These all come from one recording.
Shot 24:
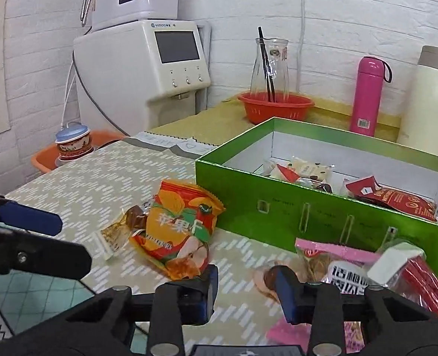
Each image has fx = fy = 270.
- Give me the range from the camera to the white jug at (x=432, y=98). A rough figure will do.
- 0.43 metres.
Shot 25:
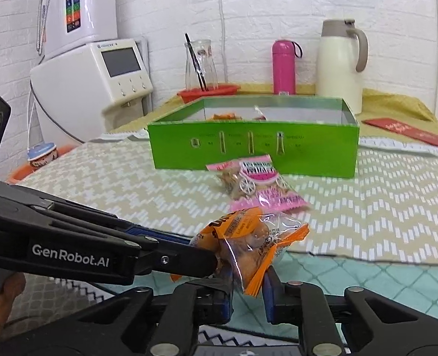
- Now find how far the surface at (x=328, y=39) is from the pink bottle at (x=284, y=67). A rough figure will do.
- 0.15 metres.
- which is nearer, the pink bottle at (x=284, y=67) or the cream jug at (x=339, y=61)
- The cream jug.
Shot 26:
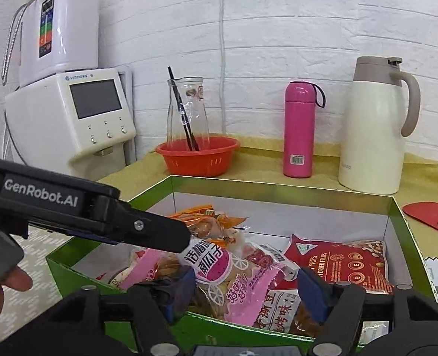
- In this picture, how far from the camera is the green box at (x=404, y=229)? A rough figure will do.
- 0.20 metres.
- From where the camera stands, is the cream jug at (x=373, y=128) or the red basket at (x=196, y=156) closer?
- The cream jug.
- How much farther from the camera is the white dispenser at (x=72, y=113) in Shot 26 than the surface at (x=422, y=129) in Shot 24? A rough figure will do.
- 0.14 metres.
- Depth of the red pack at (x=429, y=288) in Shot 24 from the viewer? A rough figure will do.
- 0.12 metres.
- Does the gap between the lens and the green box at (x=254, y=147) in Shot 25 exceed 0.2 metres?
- Yes.
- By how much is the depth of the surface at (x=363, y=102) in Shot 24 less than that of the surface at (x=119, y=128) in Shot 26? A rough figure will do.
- 0.17 metres.
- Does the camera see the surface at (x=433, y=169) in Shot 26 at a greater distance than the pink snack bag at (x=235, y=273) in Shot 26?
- Yes.
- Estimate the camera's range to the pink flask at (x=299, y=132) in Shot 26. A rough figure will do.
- 0.54 metres.
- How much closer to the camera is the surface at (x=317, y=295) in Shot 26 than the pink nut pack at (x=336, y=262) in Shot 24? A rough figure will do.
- 0.08 metres.
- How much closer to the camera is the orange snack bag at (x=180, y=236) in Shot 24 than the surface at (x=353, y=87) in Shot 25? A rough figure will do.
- 0.39 metres.
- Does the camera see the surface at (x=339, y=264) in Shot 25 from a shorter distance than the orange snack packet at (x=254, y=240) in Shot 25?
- No.
